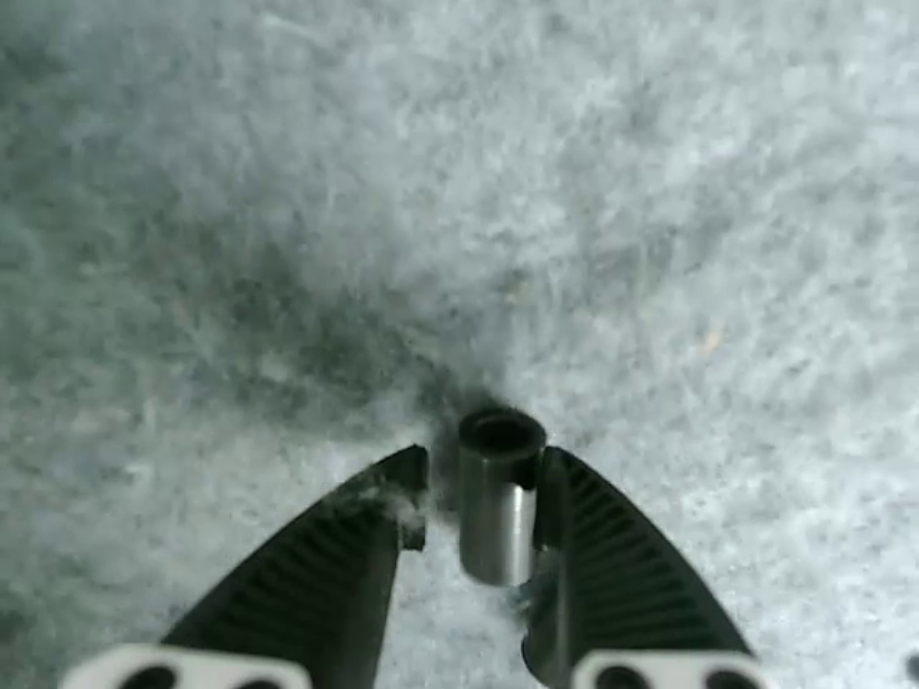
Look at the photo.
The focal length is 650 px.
### Please tell me how long the dark metal sleeve is. Report lengths in centimetres. Digits only.
3.4

### How far is the dark metal sleeve from me, looking through this camera in centimetres? Digits only.
11.5

### The dark metal sleeve width in centimetres? Digits only.
1.4

